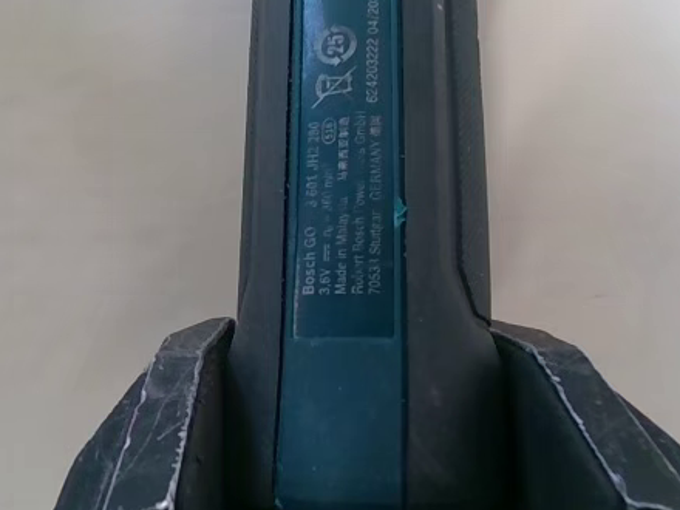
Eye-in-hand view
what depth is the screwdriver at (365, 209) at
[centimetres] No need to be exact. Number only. 8
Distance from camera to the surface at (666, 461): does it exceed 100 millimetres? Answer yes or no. No
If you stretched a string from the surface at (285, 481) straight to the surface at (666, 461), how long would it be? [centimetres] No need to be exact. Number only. 4
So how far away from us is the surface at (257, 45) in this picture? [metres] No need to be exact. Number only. 0.09
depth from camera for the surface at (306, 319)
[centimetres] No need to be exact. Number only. 7
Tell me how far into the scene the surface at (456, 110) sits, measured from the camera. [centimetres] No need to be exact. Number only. 8
